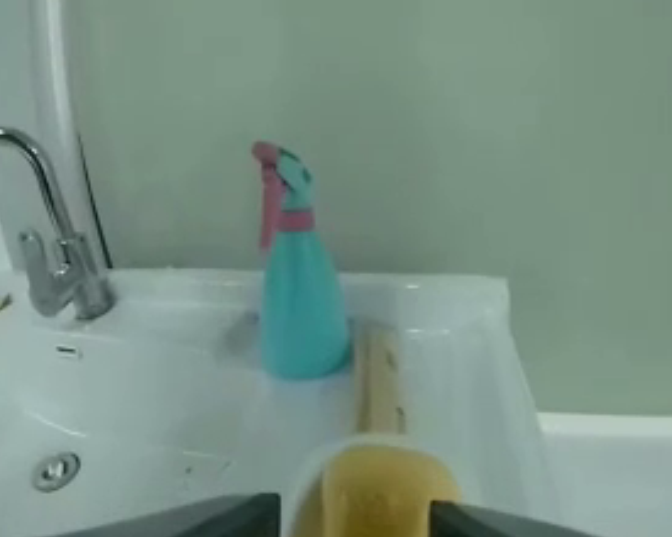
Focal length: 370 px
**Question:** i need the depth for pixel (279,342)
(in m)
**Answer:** 0.313 m

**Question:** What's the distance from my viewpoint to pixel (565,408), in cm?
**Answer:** 59.8 cm

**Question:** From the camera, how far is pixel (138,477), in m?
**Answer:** 0.348 m

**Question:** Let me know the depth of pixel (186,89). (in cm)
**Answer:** 56.5 cm

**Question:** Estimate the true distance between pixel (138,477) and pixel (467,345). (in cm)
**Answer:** 38.7 cm

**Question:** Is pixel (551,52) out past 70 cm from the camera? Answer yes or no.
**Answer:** no

